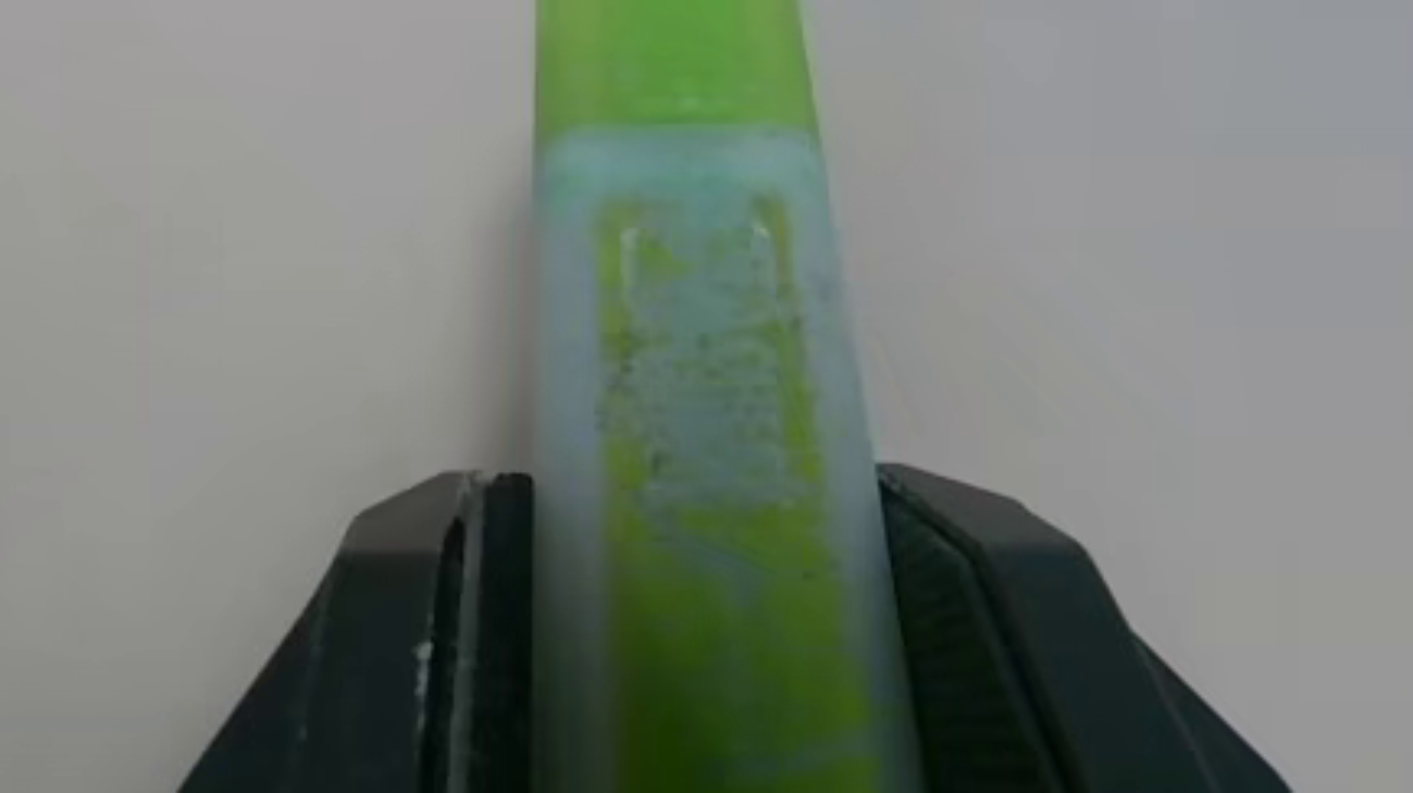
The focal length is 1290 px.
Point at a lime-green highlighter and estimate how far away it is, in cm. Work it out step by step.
Location: (726, 546)
Edges: (535, 522), (878, 519)
Size in pixels = √((878 - 535)² + (522 - 519)²) = 343 px
Physical size ≈ 2.2 cm
Distance = focal length × physical size / size in pixels = 1290 × 2.2 / 343 = 8.3 cm
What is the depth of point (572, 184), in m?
0.098
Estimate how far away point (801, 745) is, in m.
0.073
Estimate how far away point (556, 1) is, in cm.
11.1
